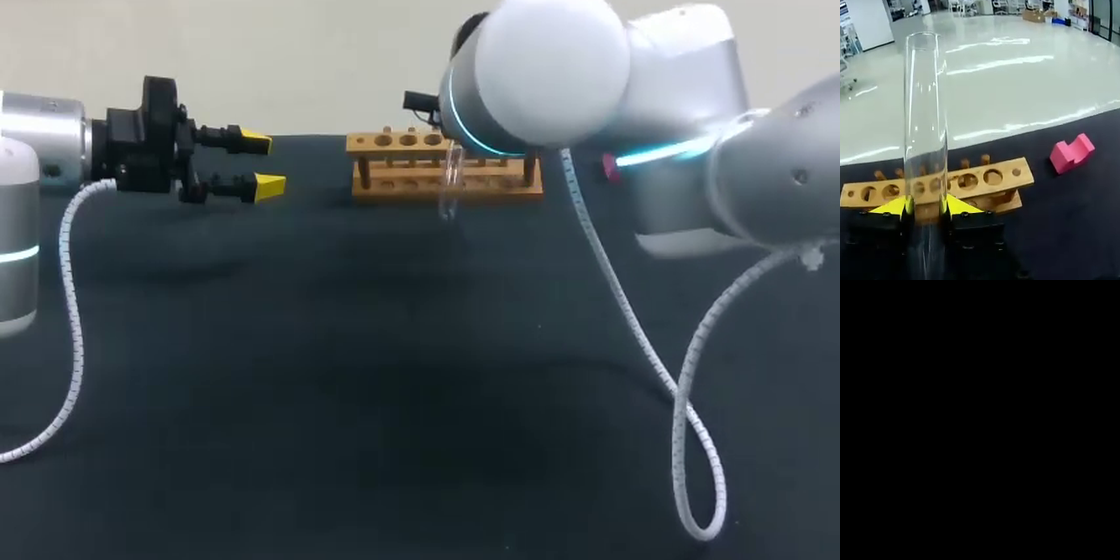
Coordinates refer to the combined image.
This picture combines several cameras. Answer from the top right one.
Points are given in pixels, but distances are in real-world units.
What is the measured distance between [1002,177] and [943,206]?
11.6 cm

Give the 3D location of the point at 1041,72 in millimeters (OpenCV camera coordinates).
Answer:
(923, -915, 2292)

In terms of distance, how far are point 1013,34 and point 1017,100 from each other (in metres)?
2.559

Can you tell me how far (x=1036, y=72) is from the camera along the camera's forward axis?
2.296 metres

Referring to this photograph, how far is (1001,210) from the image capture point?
9.55 inches

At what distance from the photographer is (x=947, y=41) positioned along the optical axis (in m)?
3.246

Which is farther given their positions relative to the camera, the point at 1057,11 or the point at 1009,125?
the point at 1057,11

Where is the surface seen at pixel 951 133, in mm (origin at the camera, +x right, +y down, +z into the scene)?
(-244, -62, 1529)

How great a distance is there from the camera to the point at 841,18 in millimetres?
3081

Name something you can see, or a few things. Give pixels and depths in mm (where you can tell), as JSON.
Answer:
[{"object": "pink block", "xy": [1071, 153], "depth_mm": 277}, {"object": "test tube", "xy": [926, 130]}]

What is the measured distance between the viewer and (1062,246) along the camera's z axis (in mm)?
206

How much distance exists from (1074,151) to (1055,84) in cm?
208.5

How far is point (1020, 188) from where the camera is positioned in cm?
27.6

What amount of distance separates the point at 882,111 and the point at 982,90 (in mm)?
1179

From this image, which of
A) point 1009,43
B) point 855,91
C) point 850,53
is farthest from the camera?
point 850,53

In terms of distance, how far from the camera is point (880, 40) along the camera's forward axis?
3542 millimetres

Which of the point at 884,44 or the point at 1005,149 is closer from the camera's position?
the point at 1005,149

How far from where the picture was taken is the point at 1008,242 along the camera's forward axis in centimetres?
21.6
